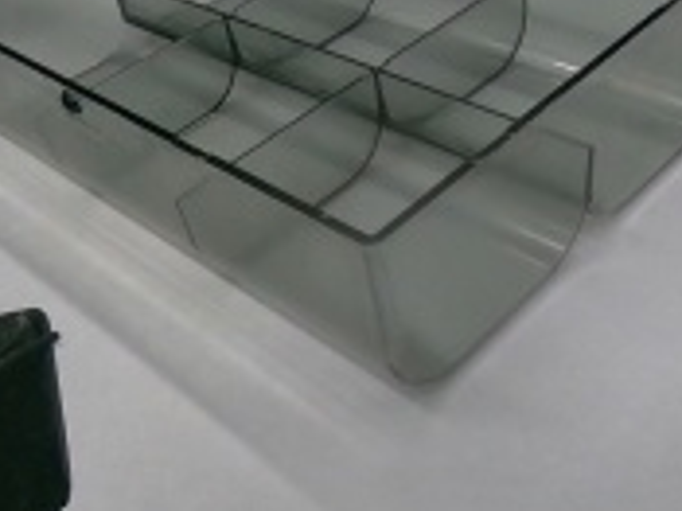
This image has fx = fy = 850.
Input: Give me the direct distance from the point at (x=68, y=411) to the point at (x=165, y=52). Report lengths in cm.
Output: 10.3 cm
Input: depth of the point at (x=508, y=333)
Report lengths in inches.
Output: 6.6 in
